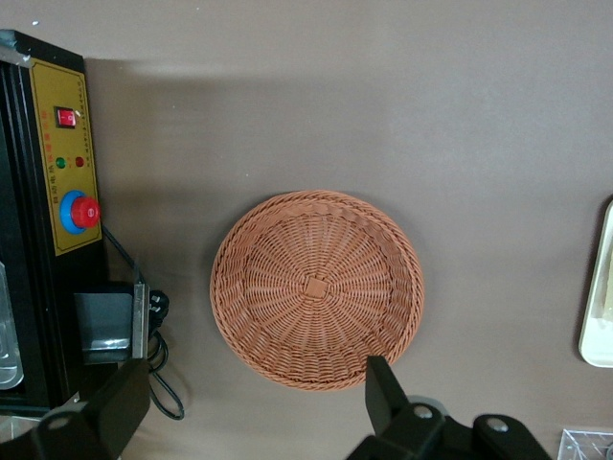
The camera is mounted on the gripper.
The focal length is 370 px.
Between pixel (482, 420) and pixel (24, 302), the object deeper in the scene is pixel (24, 302).
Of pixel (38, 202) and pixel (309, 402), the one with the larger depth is pixel (309, 402).
